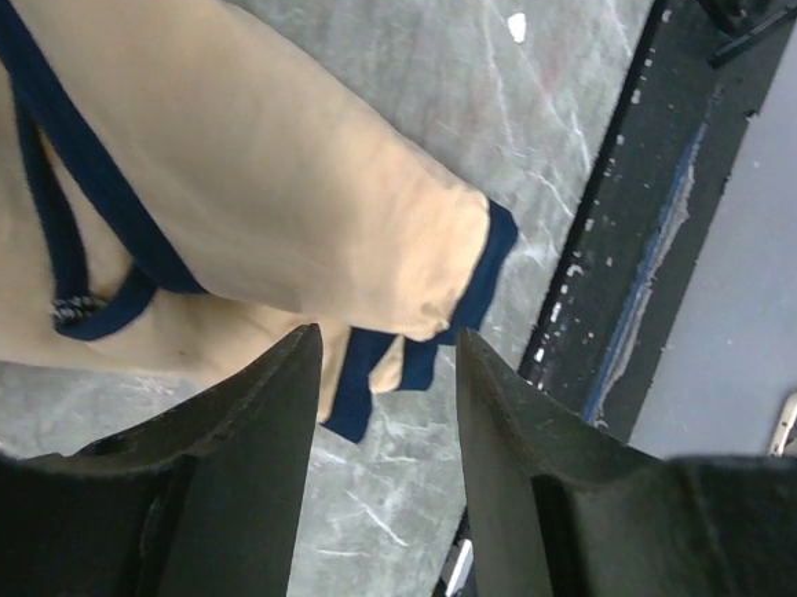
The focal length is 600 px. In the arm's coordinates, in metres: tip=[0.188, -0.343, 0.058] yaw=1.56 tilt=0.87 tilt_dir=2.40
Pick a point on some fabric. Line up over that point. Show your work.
Fabric: pixel (248, 190)
Going straight down, the gripper lands at: (333, 311)
Offset right in the picture ≈ -0.022 m
Offset up in the picture ≈ 0.037 m
Picture right, in the arm's axes = (cos(yaw), sin(yaw)) = (cos(1.56), sin(1.56)) = (0.011, 1.000)
Picture up, in the arm's axes = (-sin(yaw), cos(yaw)) = (-1.000, 0.011)
Move = offset right × picture right + offset up × picture up = -0.022 × (0.011, 1.000) + 0.037 × (-1.000, 0.011) = (-0.037, -0.022) m
New position = tip + move = (0.188, -0.343) + (-0.037, -0.022) = (0.151, -0.365) m
Length of the move = √((-0.037)² + (-0.022)²) = 0.043 m
Lined up already (within 0.02 m)? 0.043 ≥ 0.02, so no
